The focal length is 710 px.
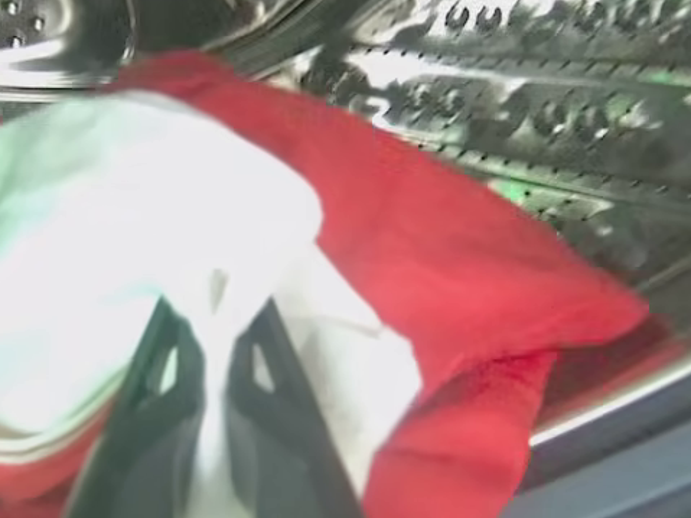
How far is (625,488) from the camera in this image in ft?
0.53

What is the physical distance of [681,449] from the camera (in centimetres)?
15.8

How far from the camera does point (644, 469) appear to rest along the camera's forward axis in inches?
6.29

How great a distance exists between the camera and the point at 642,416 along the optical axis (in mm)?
164

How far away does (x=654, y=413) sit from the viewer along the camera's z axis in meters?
0.16

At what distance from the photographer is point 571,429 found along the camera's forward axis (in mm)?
167
